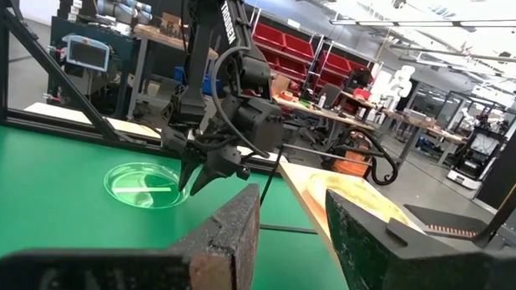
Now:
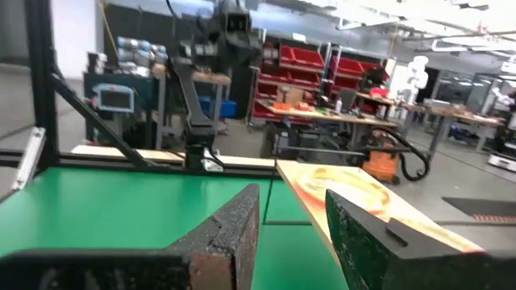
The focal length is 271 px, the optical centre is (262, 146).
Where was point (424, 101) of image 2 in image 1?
[404, 110]
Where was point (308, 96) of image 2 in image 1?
[294, 86]
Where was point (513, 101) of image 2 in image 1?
[477, 123]
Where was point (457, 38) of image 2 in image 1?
[441, 53]
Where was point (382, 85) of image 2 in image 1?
[366, 87]
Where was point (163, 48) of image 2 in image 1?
[148, 7]
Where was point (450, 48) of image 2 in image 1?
[432, 62]
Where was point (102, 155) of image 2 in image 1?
[63, 119]
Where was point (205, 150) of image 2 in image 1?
[190, 130]
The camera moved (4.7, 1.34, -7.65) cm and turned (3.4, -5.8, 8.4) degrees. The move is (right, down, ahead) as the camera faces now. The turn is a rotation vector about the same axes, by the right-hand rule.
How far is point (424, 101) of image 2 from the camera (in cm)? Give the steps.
Match in image 1: (404, 110)
Lens distortion: small
Corrected for the turn = (404, 110) rotated by (-3.4, 5.8, -8.4) degrees = (433, 101)
Shift in x = 433 - 424 = 9 px, too small to triangulate
Estimated depth: about 333.1 cm
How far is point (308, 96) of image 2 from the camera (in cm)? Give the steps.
Match in image 1: (294, 86)
Lens distortion: small
Corrected for the turn = (294, 86) rotated by (-3.4, 5.8, -8.4) degrees = (314, 96)
Shift in x = 314 - 308 = 6 px, too small to triangulate
Estimated depth: about 343.1 cm
